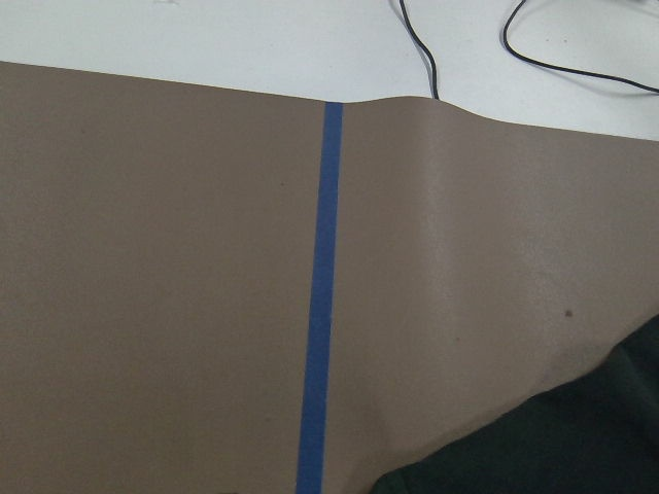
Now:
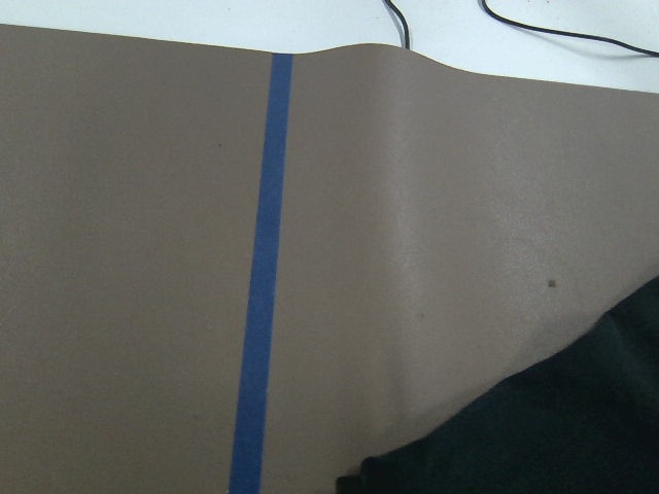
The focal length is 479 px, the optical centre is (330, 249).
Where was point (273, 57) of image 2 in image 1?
[326, 105]
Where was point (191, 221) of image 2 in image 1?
[259, 252]
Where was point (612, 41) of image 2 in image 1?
[626, 81]
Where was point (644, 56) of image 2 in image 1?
[655, 94]
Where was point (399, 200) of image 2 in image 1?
[436, 236]
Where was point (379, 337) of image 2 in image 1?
[420, 356]
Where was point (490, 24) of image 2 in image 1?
[511, 61]
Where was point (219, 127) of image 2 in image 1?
[281, 168]
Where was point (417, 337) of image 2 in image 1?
[453, 357]
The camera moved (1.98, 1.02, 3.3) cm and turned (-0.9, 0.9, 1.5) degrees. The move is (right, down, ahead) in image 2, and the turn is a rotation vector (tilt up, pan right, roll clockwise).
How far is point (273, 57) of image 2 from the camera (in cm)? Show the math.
Same point in image 1: (326, 105)
Lens distortion: small
Corrected for the turn = (326, 105) rotated by (0.9, -0.9, -1.5) degrees = (315, 97)
Shift in x = 315 - 273 = 42 px
Pixels from centre = 315 - 330 = -15 px
Depth = (focal length * move right - pixels from centre * move ahead) / shift = (479 * 1.98 - (-15) * 3.3) / 42 = (948.42 - (-49.5)) / 42 = 997.92 / 42 = 23.8 cm
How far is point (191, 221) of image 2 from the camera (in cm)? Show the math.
Same point in image 1: (259, 252)
Lens distortion: small
Corrected for the turn = (259, 252) rotated by (0.9, -0.9, -1.5) degrees = (251, 246)
Shift in x = 251 - 191 = 60 px
Pixels from centre = 251 - 330 = -79 px
Depth = (focal length * move right - pixels from centre * move ahead) / shift = (479 * 1.98 - (-79) * 3.3) / 60 = (948.42 - (-260.7)) / 60 = 1209.12 / 60 = 20.2 cm
